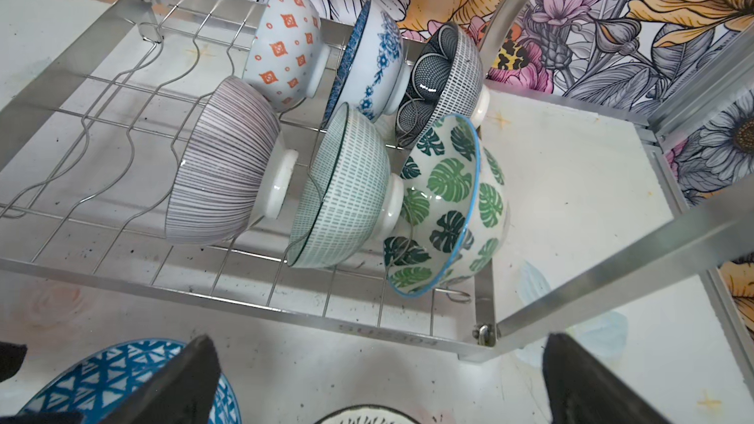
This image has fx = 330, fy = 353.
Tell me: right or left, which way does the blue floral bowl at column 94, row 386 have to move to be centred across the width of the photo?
Right
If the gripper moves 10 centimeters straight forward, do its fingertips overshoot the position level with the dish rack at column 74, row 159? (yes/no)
No
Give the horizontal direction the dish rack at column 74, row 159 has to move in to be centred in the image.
Right
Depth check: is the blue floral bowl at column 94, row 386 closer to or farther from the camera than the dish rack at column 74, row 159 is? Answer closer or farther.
Closer
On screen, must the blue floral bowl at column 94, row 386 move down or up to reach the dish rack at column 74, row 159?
Up
